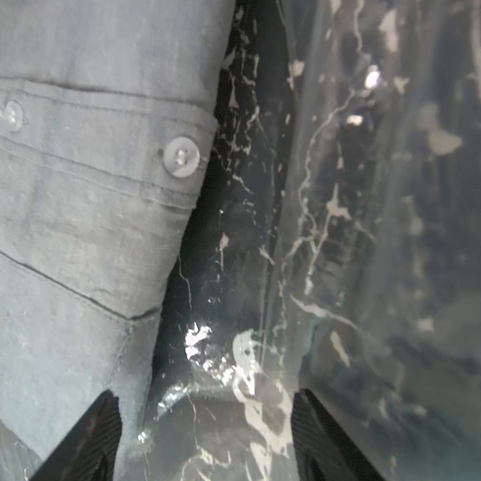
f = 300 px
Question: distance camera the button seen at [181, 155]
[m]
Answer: 0.100 m.

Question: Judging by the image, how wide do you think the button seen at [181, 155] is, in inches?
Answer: 0.5 in.

